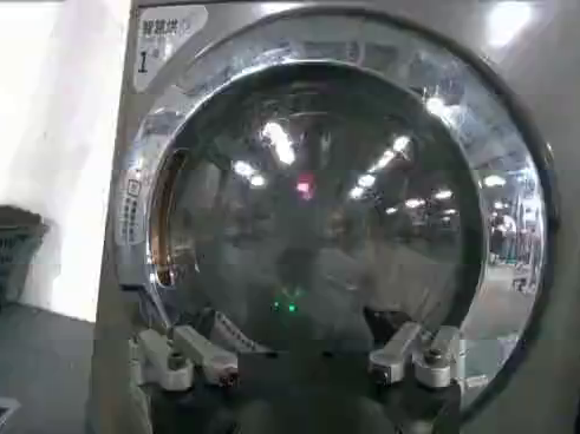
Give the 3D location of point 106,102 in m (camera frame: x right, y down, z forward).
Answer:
(-0.778, -0.487, 1.631)

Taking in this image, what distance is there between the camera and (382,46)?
0.490m

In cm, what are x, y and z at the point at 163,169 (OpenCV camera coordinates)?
(-17.9, -6.7, 54.8)

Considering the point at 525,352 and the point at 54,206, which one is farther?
the point at 54,206

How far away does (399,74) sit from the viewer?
1.601 ft

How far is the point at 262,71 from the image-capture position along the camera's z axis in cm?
51.6

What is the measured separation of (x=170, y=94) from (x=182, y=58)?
7.1cm

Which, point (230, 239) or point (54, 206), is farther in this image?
point (54, 206)

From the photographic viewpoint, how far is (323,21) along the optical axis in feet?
1.652

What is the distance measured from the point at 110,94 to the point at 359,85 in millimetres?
1451

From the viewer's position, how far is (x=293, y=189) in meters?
0.544

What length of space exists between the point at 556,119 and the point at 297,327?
414mm

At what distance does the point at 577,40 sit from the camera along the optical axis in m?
0.463

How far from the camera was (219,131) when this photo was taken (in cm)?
56.2

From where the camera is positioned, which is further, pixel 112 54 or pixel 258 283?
pixel 112 54

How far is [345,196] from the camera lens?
1.734 feet

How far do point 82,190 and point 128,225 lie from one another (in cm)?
129.3

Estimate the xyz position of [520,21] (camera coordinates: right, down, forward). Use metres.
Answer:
(0.271, -0.230, 0.473)

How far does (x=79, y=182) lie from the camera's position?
1656mm

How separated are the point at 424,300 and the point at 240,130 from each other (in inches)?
13.40

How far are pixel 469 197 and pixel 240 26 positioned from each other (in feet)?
1.255
